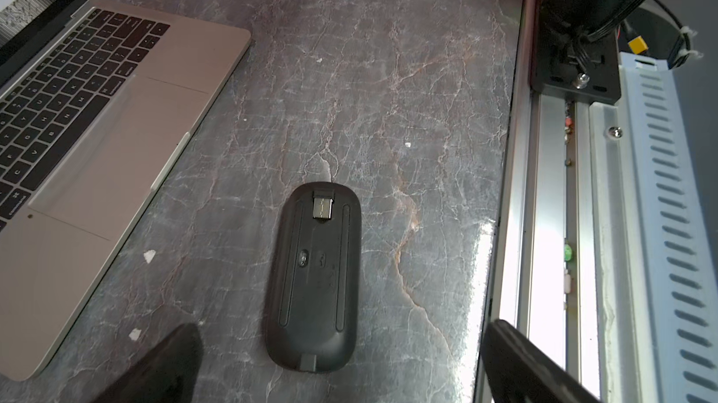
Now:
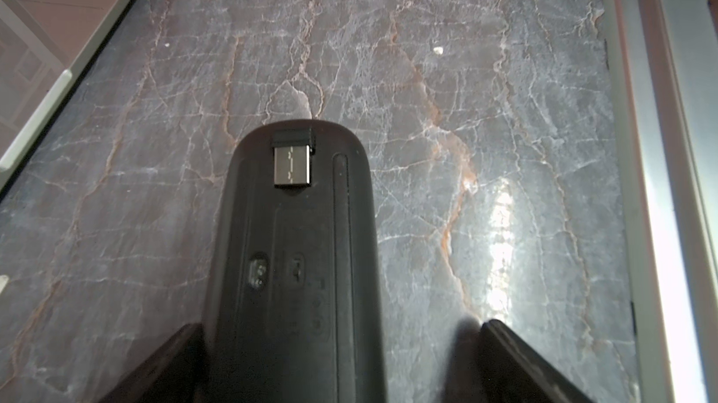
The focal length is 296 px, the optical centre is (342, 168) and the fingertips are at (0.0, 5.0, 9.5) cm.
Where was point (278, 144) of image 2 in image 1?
[317, 196]
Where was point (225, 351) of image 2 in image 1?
[286, 292]
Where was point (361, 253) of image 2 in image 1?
[353, 255]
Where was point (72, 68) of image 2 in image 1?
[190, 131]
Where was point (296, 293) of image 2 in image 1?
[320, 269]
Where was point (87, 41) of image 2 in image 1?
[199, 114]
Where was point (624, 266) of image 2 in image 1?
[486, 278]
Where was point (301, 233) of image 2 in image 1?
[324, 242]
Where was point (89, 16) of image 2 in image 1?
[199, 97]
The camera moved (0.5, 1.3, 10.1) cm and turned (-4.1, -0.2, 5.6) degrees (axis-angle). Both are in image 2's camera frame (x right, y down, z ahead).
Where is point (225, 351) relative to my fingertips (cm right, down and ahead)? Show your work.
In image 1: (286, 292)
Lens distortion: small
Without the rotation = (286, 292) rotated by (4.1, 0.2, -5.6) degrees = (300, 272)
Shift in y = 272 - 351 = -79 px
Pixels from centre = 272 - 168 = 104 px
Depth = (focal length * move down - pixels from centre * move ahead) / shift = (296 * 1.3 - 104 * 10.1) / (-79) = (384.8 - 1050.4) / (-79) = -665.6 / (-79) = 8.4 cm
Right of the camera ~ -3.3 cm
Down from the camera ~ 4.9 cm
Offset = (right, down, depth) - fingertips = (-3.3, 4.9, 8.4) - (0.0, 5.0, 9.5) = (-3.3, -0.1, -1.1) cm
Between the fingers? maybe
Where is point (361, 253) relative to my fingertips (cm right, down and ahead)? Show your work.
In image 1: (353, 255)
Lens distortion: small, but non-square pixels can throw off triangulation
Depth ~ 9.1 cm
Right of the camera = (x - centre x) * depth / focal length = (361 - 342) * 9.1 / 296 = 0.6 cm
Down from the camera = (y - centre y) * depth / focal length = (253 - 168) * 9.1 / 296 = 2.6 cm
Offset = (right, down, depth) - fingertips = (0.6, 2.6, 9.1) - (0.0, 5.0, 9.5) = (0.6, -2.4, -0.4) cm
Between the fingers? no
